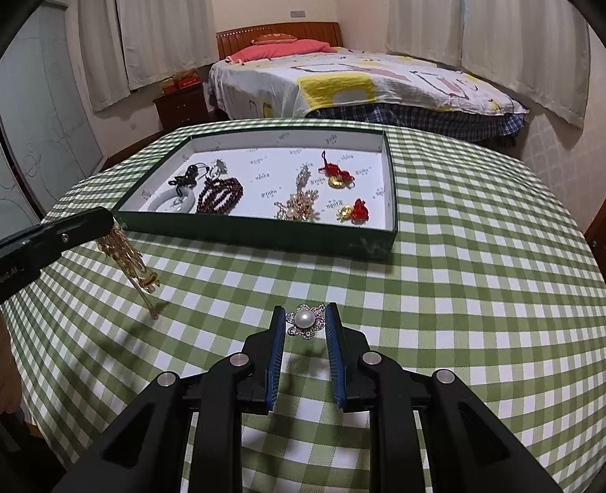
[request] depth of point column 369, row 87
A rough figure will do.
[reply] 53 cm.
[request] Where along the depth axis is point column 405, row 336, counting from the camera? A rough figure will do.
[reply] 15 cm.
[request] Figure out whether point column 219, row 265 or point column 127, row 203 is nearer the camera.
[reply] Point column 219, row 265.
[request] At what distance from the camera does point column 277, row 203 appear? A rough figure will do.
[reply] 26 cm.
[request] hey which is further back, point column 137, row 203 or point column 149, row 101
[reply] Point column 149, row 101.
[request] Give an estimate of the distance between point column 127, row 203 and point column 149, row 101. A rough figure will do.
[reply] 241 cm.
